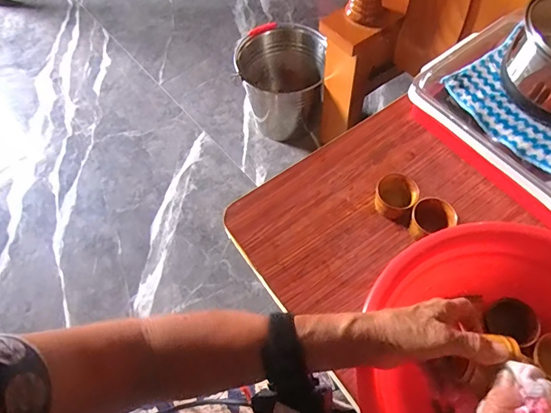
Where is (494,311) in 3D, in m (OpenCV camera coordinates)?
(0.250, 0.119, 0.466)

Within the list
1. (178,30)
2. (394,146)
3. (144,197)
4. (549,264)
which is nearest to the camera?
(549,264)

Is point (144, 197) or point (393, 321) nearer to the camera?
point (393, 321)

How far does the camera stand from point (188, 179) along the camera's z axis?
116.4 centimetres

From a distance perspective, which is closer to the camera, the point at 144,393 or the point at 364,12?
the point at 144,393

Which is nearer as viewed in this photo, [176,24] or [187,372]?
[187,372]

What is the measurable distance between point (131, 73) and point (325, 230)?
44.28 inches

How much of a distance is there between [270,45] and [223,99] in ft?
0.80

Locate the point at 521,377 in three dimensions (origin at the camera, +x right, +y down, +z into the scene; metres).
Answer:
(0.190, 0.133, 0.316)

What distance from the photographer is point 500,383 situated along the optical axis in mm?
325

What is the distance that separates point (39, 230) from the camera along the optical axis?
1.14 meters

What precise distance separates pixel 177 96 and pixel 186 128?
143 mm

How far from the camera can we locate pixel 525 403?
0.31 metres

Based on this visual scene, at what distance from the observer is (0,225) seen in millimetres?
1144

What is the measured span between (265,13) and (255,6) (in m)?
0.07

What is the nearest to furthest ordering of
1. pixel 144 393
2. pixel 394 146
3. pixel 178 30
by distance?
pixel 144 393, pixel 394 146, pixel 178 30

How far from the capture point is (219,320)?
1.139 feet

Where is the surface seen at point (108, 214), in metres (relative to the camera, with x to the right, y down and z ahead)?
(-0.461, 0.023, 1.127)

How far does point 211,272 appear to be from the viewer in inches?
40.25

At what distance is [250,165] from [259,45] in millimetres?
330

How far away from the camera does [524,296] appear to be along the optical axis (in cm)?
47.8

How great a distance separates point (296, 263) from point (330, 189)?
0.395ft

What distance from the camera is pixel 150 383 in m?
0.33
